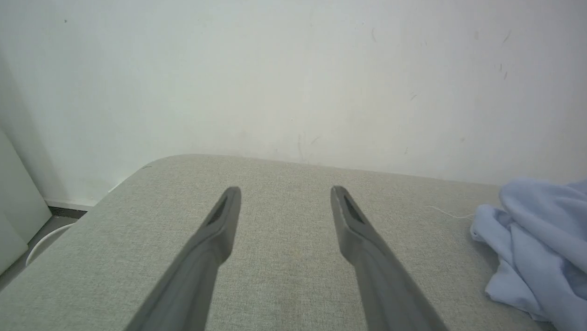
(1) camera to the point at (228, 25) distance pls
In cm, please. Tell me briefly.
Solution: 45.4 cm or so.
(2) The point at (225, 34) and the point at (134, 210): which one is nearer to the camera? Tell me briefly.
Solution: The point at (134, 210), I think.
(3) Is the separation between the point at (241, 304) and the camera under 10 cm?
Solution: no
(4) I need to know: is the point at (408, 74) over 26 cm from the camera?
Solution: yes
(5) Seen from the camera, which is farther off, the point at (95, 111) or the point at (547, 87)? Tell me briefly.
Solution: The point at (95, 111), it's more distant.
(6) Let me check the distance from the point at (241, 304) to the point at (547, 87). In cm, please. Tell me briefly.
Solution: They're about 72.6 cm apart.
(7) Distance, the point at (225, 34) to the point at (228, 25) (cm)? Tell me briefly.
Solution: Approximately 1.8 cm.
